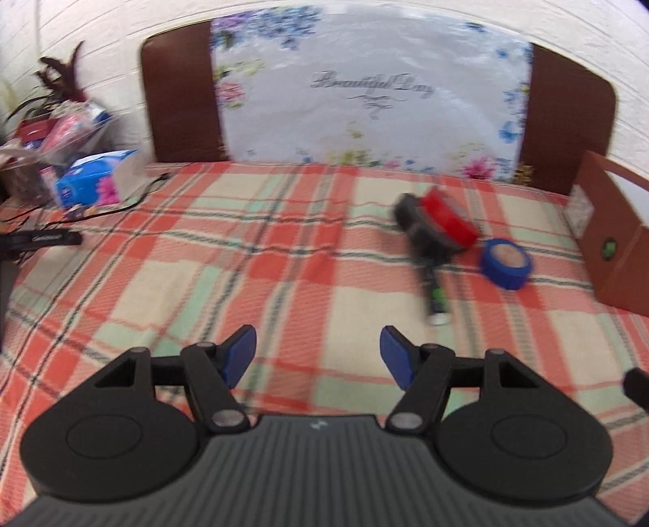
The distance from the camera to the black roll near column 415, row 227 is 239 millimetres.
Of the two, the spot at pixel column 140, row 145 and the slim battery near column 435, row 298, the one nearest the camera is the slim battery near column 435, row 298.
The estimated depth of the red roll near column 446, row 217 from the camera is 248 millimetres.
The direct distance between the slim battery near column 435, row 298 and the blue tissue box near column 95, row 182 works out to 437 millimetres.
